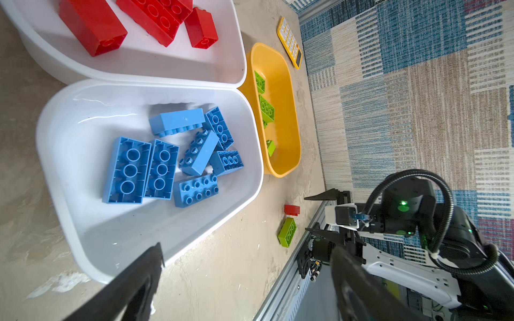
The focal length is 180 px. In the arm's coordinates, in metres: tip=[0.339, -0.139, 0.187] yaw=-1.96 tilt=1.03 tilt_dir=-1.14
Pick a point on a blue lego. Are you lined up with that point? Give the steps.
Blue lego: pixel (124, 191)
Where the gripper would land if it went straight down: (129, 226)
Offset right in the image ≈ -0.015 m
Offset up in the image ≈ 0.036 m
Image right, in the arm's axes = (cos(yaw), sin(yaw)) = (cos(-1.96), sin(-1.96)) = (-0.379, -0.925)
Image up, in the arm's axes = (-sin(yaw), cos(yaw)) = (0.925, -0.379)
Move = offset right * image right + offset up * image up = -0.015 * (-0.379, -0.925) + 0.036 * (0.925, -0.379) = (0.039, 0.000) m
Goal = tip + move = (0.339, -0.139) + (0.039, 0.000) = (0.378, -0.139) m
Distance to move = sqrt(0.039^2 + 0.000^2) = 0.039 m
Lined up (within 0.02 m)? 0.039 >= 0.02, so no
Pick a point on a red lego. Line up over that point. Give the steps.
Red lego: pixel (199, 22)
Where the gripper would land if it went straight down: (129, 226)
Offset right in the image ≈ 0.047 m
Offset up in the image ≈ 0.268 m
Image right, in the arm's axes = (cos(yaw), sin(yaw)) = (cos(-1.96), sin(-1.96)) = (-0.379, -0.925)
Image up, in the arm's axes = (-sin(yaw), cos(yaw)) = (0.925, -0.379)
Move = offset right * image right + offset up * image up = 0.047 * (-0.379, -0.925) + 0.268 * (0.925, -0.379) = (0.230, -0.145) m
Goal = tip + move = (0.339, -0.139) + (0.230, -0.145) = (0.569, -0.284) m
Distance to move = sqrt(0.230^2 + (-0.145)^2) = 0.272 m
Lined up before moving (within 0.02 m)? 0.272 >= 0.02, so no
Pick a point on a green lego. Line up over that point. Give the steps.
Green lego: pixel (286, 234)
Where the gripper would land if it went straight down: (129, 226)
Offset right in the image ≈ 0.343 m
Offset up in the image ≈ -0.055 m
Image right, in the arm's axes = (cos(yaw), sin(yaw)) = (cos(-1.96), sin(-1.96)) = (-0.379, -0.925)
Image up, in the arm's axes = (-sin(yaw), cos(yaw)) = (0.925, -0.379)
Move = offset right * image right + offset up * image up = 0.343 * (-0.379, -0.925) + (-0.055) * (0.925, -0.379) = (-0.181, -0.296) m
Goal = tip + move = (0.339, -0.139) + (-0.181, -0.296) = (0.158, -0.435) m
Distance to move = sqrt((-0.181)^2 + (-0.296)^2) = 0.347 m
Lined up before moving (within 0.02 m)? 0.347 >= 0.02, so no
